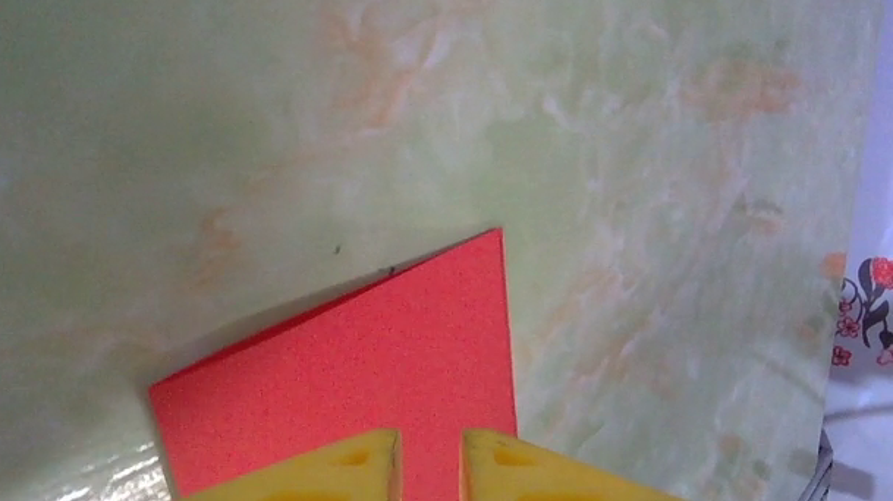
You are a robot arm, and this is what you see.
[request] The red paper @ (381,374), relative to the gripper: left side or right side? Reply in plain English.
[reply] Left, as far as I can tell.
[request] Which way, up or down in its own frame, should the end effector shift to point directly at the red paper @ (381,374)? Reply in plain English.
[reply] The gripper should go down.
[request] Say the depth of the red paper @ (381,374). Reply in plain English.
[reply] 0.140 m.
